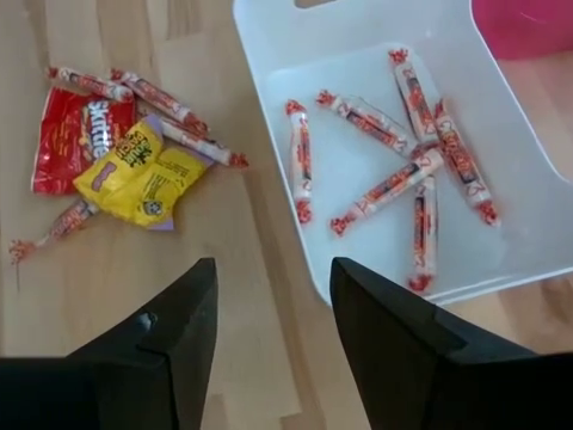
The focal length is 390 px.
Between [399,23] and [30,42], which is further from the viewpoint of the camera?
[30,42]

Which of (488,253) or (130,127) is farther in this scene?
(130,127)

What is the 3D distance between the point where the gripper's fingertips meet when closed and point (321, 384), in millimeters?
146

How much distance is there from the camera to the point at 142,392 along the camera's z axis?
4.7cm

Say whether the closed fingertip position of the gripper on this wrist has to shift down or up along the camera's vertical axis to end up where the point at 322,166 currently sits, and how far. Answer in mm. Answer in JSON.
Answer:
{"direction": "up", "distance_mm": 50}

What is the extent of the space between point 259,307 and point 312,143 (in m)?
0.12

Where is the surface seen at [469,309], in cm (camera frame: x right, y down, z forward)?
(10.8, 5.6, 24.2)

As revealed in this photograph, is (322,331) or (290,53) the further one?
(290,53)

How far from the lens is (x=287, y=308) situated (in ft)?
0.79

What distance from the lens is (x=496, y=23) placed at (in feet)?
0.91

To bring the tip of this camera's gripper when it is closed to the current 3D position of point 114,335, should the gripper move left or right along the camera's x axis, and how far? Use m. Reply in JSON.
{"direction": "left", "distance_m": 0.028}

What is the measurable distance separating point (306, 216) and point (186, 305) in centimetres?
18.2

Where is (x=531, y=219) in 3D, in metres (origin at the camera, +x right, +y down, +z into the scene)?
(0.132, 0.002, 0.222)

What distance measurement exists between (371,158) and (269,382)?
15.6 centimetres

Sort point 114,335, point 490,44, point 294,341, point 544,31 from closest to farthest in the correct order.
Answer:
point 114,335
point 294,341
point 544,31
point 490,44

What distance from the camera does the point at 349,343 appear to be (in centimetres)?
9.6

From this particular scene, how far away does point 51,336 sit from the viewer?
23.4 cm

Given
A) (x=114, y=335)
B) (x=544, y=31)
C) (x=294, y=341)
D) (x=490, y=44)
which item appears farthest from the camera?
(x=490, y=44)

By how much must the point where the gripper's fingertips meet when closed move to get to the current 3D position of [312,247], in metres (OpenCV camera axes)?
(0.016, 0.003, 0.138)

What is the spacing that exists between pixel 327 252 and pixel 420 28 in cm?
16.9

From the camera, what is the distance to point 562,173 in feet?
0.88

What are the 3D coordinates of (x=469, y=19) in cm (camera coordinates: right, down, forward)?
(10.6, -11.4, 23.6)

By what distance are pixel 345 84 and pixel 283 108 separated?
0.157ft

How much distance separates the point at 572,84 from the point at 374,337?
0.30 metres

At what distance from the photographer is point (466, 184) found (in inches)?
9.92

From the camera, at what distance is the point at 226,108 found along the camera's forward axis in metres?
0.28

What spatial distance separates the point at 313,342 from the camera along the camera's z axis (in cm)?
23.6
